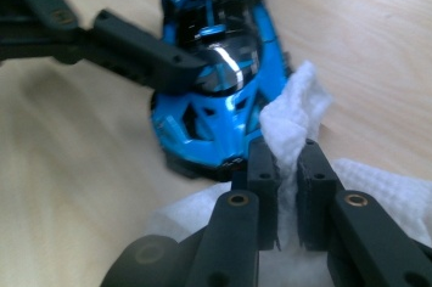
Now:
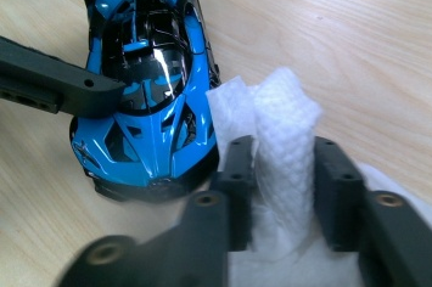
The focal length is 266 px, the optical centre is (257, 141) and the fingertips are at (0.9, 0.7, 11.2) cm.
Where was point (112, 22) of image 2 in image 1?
[186, 9]
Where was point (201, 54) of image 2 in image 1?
[271, 42]
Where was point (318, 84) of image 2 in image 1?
[389, 84]
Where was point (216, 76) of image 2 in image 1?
[288, 63]
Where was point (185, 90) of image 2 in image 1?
[258, 75]
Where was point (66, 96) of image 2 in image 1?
[155, 70]
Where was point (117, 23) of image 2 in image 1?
[192, 10]
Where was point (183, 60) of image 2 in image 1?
[254, 46]
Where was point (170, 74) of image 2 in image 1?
[242, 60]
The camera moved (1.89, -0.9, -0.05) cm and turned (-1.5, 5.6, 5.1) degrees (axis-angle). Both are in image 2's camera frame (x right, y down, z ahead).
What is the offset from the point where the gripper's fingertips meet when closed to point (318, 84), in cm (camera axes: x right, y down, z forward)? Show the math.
Same point in image 1: (389, 84)
Lens distortion: small
Without the rotation = (389, 84) rotated by (1.5, -5.6, -5.1) degrees = (353, 69)
Parallax in x = 353 - 318 = 35 px
Pixels from centre = 353 - 257 = 96 px
Depth = (focal length * move right - pixels from centre * move ahead) / parallax = (266 * 1.89 - 96 * (-0.05)) / 35 = (502.74 - (-4.8)) / 35 = 507.54 / 35 = 14.5 cm
Right of the camera = (x - centre x) * depth / focal length = (318 - 257) * 14.5 / 266 = 3.3 cm
Down from the camera = (y - centre y) * depth / focal length = (84 - 141) * 14.5 / 266 = -3.1 cm
Offset = (right, down, depth) - fingertips = (3.3, -3.1, 14.5) - (0.9, 0.7, 11.2) = (2.4, -3.8, 3.3) cm
Between the fingers? no
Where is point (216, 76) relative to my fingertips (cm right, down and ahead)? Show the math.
Same point in image 1: (288, 63)
Lens distortion: small
Without the rotation = (288, 63) rotated by (1.5, -5.6, -5.1) degrees = (255, 55)
Parallax in x = 255 - 216 = 39 px
Pixels from centre = 255 - 257 = -2 px
Depth = (focal length * move right - pixels from centre * move ahead) / parallax = (266 * 1.89 - (-2) * (-0.05)) / 39 = (502.74 - 0.1) / 39 = 502.64 / 39 = 12.9 cm
Right of the camera = (x - centre x) * depth / focal length = (216 - 257) * 12.9 / 266 = -2.0 cm
Down from the camera = (y - centre y) * depth / focal length = (76 - 141) * 12.9 / 266 = -3.2 cm
Offset = (right, down, depth) - fingertips = (-2.0, -3.2, 12.9) - (0.9, 0.7, 11.2) = (-2.9, -3.9, 1.7) cm
Between the fingers? no
